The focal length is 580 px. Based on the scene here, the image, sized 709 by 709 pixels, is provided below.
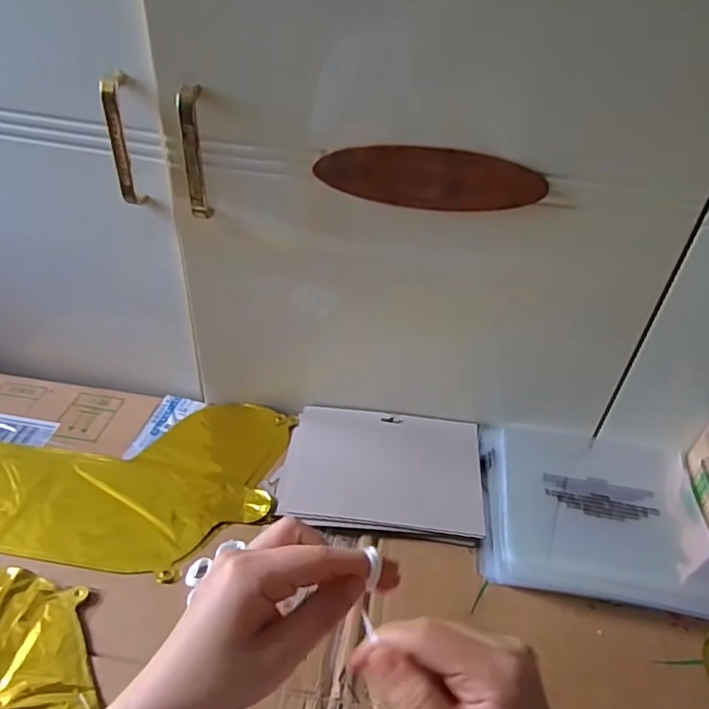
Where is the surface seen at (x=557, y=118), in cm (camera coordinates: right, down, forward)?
(22.0, -24.1, 70.3)

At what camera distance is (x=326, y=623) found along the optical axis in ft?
0.813

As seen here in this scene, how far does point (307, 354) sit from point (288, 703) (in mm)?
394

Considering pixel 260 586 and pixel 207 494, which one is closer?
pixel 260 586

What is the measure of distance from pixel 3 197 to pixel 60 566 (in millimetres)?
554

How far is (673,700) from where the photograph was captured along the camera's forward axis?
16.81 inches

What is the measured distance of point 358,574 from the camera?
26.0 cm

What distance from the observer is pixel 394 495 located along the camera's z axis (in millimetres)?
588

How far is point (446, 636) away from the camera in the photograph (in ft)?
0.727

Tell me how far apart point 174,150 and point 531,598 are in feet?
1.653

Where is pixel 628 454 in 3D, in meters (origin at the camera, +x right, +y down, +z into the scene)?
(0.317, 0.124, 0.670)

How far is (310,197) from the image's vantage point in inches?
26.86

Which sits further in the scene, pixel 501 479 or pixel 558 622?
pixel 501 479

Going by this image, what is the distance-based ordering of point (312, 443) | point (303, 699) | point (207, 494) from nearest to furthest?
point (303, 699) → point (207, 494) → point (312, 443)

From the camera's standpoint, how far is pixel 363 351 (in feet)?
2.366

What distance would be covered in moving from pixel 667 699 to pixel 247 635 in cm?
39.4

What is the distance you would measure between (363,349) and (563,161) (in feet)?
0.987

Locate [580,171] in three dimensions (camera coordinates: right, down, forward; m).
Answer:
(0.246, -0.186, 0.694)

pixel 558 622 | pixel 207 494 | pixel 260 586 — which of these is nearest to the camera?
pixel 260 586

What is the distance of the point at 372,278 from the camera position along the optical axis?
0.715m

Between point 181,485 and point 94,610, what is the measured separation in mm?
150

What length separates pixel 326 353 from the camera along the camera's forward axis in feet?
2.320

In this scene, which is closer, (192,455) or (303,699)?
(303,699)
